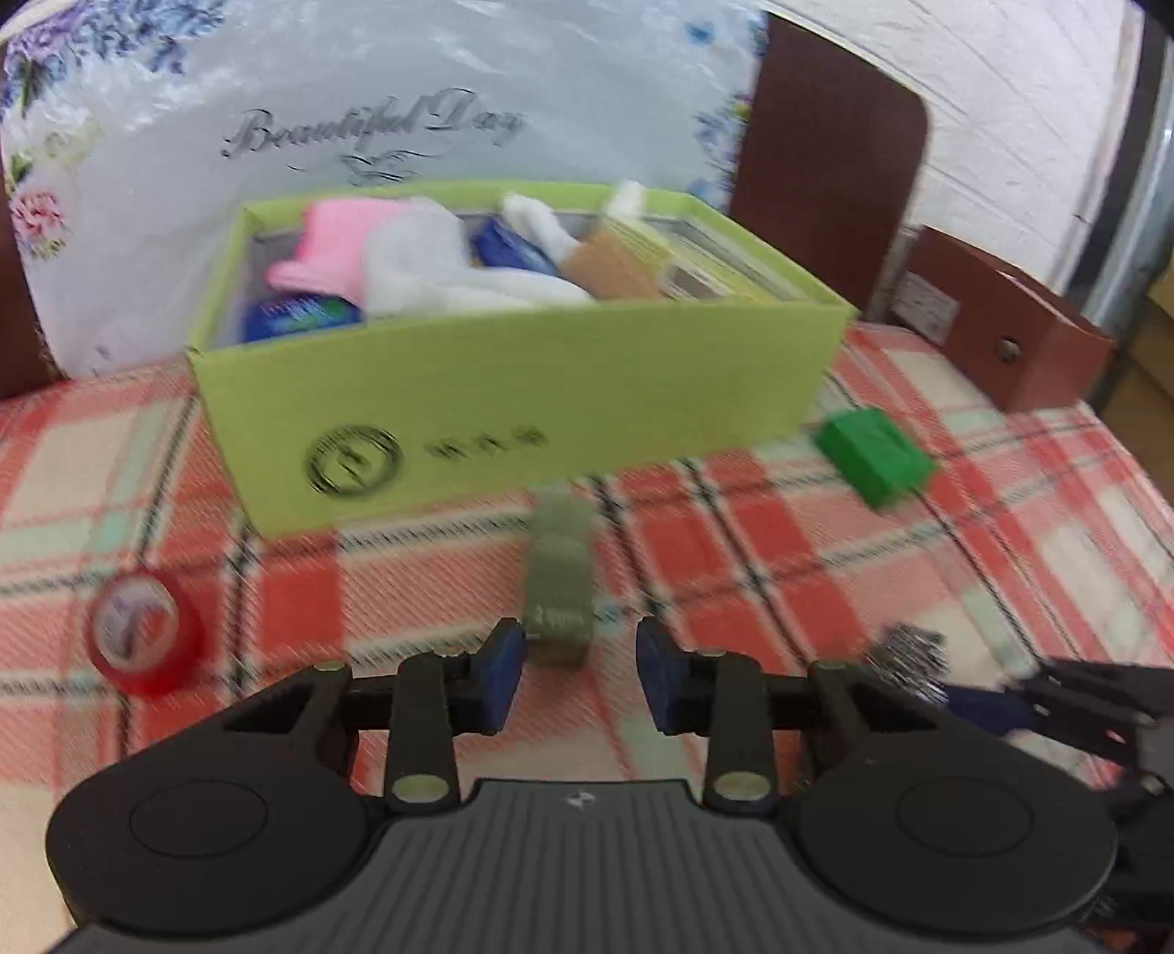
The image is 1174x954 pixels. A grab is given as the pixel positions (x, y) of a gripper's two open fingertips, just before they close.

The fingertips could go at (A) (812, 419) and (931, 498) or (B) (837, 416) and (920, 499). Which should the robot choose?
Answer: B

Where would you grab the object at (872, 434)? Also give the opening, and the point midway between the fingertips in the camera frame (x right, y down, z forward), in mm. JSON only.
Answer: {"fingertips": [[825, 409], [925, 511]], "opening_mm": 89, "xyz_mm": [176, -23, 289]}

